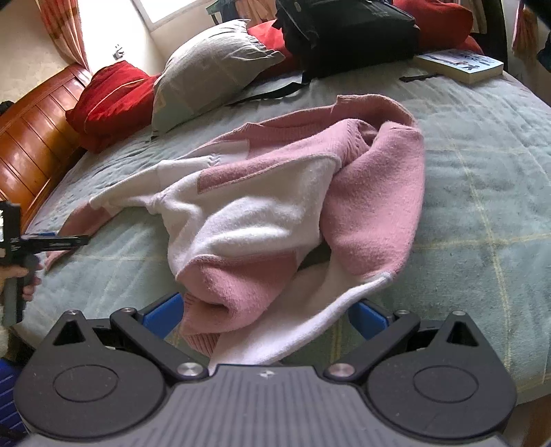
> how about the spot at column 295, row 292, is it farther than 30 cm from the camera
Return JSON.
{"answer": false}
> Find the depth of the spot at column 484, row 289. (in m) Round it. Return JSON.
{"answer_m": 0.16}
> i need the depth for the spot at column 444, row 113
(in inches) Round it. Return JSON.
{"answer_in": 12}
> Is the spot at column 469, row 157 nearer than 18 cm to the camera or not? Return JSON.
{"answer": false}
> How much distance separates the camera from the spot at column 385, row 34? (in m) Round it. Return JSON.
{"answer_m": 0.40}
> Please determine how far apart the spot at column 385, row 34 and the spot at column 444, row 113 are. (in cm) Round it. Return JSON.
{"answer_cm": 28}
